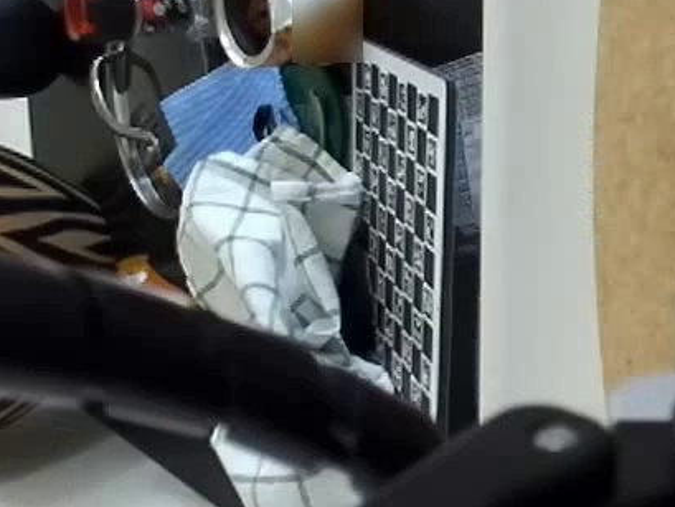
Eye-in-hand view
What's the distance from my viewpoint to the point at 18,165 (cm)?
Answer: 114.2 cm
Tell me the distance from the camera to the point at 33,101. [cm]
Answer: 130.4 cm
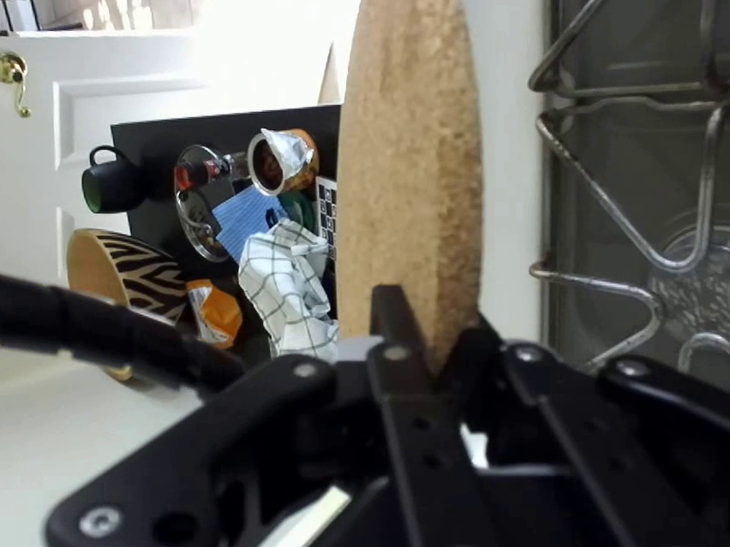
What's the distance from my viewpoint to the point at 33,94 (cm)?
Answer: 126.7 cm
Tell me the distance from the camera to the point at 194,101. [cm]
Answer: 157.1 cm
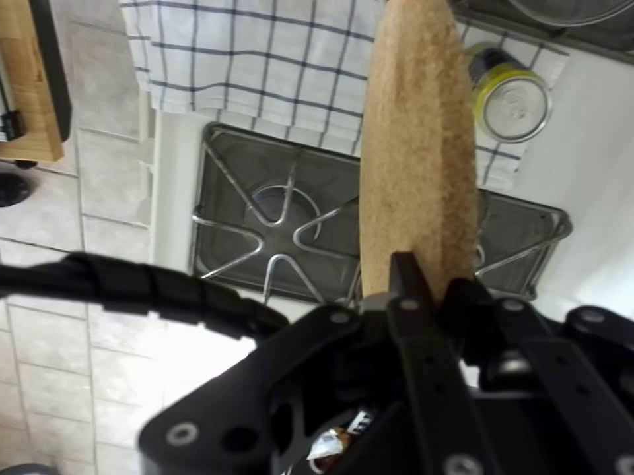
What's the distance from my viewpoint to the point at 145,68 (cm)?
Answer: 51.5 cm
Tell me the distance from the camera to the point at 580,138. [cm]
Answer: 51.6 cm
